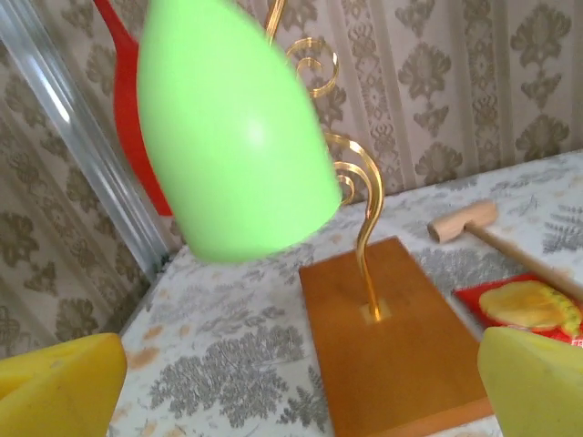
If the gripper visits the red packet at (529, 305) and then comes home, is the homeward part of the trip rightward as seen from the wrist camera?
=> No.
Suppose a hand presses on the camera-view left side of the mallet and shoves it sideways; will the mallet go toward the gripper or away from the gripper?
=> Away from the gripper.
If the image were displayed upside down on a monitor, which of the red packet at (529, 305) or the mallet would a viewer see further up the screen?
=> The red packet.
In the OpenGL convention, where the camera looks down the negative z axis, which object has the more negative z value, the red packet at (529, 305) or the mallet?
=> The mallet.
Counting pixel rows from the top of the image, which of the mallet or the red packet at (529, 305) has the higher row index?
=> The red packet.
